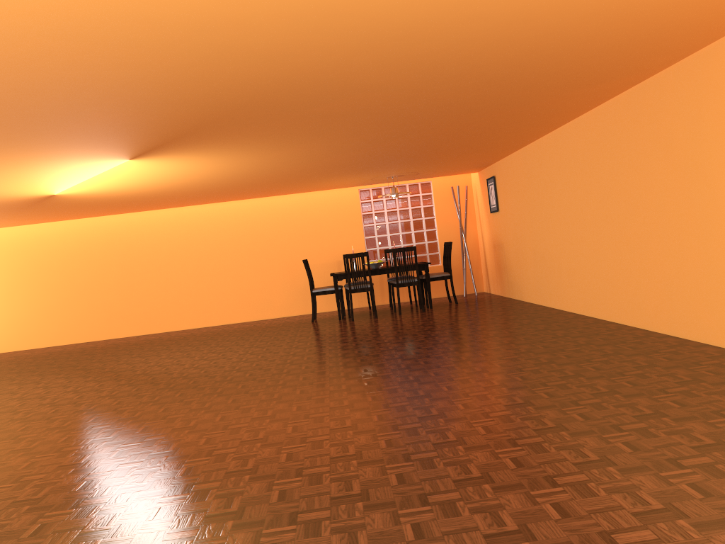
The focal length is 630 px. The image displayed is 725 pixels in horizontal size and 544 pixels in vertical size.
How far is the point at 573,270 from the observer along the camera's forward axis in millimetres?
5783

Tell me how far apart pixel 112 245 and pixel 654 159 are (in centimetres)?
731

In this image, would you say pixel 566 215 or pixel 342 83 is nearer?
pixel 342 83

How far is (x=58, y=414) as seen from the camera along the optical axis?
4.08 meters

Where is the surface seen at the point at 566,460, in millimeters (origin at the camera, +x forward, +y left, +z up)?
(2210, -717, -662)

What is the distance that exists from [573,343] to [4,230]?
26.3ft

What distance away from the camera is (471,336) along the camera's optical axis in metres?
5.22

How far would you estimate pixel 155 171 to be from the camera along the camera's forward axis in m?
5.40

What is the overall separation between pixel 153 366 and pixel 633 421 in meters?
4.39

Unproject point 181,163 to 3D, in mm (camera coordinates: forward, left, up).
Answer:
(5207, 1500, 895)

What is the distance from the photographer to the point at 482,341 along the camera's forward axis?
491 cm

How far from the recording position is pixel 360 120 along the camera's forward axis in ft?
14.2

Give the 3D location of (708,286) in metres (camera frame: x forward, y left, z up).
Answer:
(3.75, -2.06, -0.09)

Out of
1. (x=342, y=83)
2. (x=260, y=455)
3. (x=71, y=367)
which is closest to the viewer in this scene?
(x=260, y=455)

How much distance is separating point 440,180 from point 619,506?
25.2 ft

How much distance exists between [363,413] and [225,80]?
5.83ft

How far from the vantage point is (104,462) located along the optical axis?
2864mm

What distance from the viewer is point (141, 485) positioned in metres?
2.49

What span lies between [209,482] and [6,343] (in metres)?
7.88

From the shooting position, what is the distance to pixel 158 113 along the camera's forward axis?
3.50 metres

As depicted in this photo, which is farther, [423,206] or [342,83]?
[423,206]

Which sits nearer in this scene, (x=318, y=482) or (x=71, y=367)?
(x=318, y=482)

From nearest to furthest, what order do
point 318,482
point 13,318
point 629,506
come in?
point 629,506, point 318,482, point 13,318
